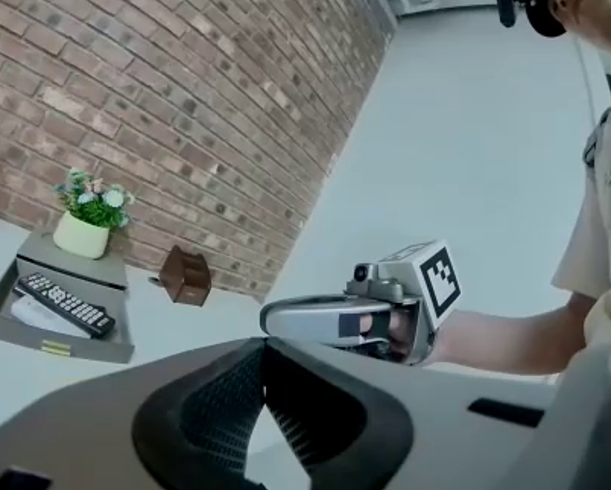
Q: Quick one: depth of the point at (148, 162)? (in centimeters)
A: 52.7
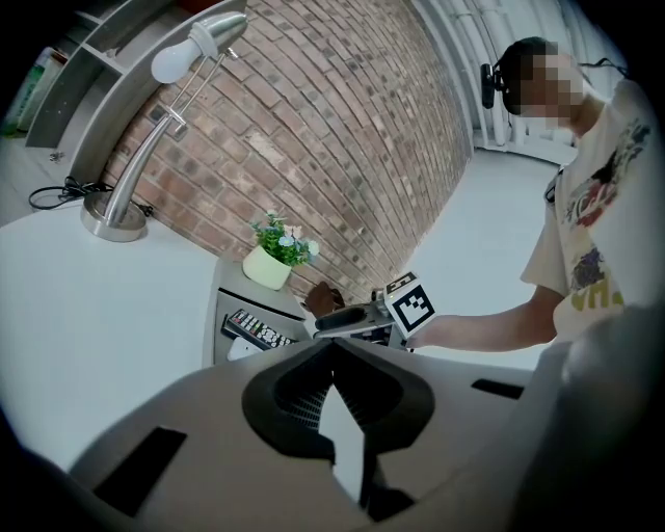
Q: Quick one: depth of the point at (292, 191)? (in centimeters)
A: 47.1
